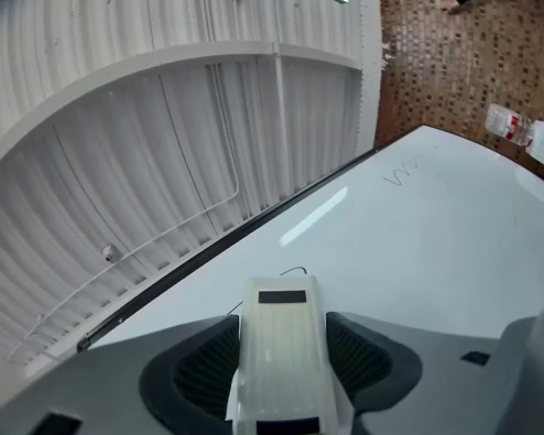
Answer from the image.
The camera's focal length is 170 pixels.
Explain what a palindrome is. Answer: A palindrome is a word or phrase that reads the same forwards and backwards.
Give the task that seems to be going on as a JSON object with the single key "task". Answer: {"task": "wiping marks off a whiteboard"}
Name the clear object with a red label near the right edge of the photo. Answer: a plastic bottle
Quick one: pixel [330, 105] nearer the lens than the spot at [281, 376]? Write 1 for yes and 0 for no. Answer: 0
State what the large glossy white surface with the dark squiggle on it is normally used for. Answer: writing and drawing with markers
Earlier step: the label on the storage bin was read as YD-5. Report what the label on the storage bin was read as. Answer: YD-5
